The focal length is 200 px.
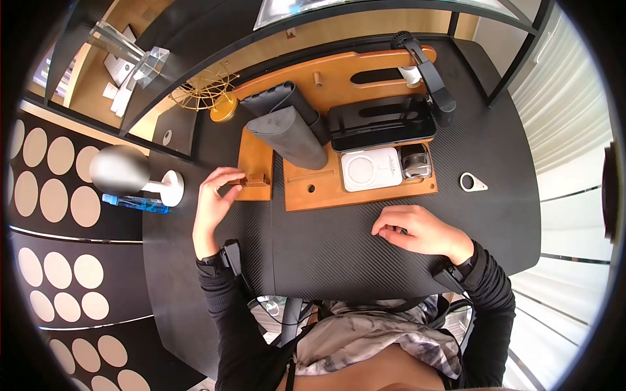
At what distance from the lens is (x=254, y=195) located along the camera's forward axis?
0.394 metres

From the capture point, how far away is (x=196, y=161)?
0.488 m

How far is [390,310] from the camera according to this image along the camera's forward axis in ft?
1.212

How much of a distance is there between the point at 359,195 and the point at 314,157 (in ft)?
0.319

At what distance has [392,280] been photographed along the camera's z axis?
0.365m

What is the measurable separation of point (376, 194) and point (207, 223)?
293mm

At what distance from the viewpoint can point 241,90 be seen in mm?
217

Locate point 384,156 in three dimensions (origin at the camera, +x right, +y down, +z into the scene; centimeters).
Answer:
(11.4, -6.1, 31.1)

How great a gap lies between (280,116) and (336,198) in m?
0.177

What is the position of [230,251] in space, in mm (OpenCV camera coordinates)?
(-157, 109, 337)

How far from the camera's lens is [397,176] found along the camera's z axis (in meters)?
0.301

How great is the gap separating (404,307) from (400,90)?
0.437m

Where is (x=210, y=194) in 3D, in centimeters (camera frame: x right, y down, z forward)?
(-18.2, 0.1, 31.1)

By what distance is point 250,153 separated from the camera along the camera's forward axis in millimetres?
408

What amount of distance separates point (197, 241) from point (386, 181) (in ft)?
1.130

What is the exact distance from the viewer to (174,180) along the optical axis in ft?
1.508

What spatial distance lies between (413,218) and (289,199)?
0.703ft

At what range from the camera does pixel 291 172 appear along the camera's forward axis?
0.365 meters
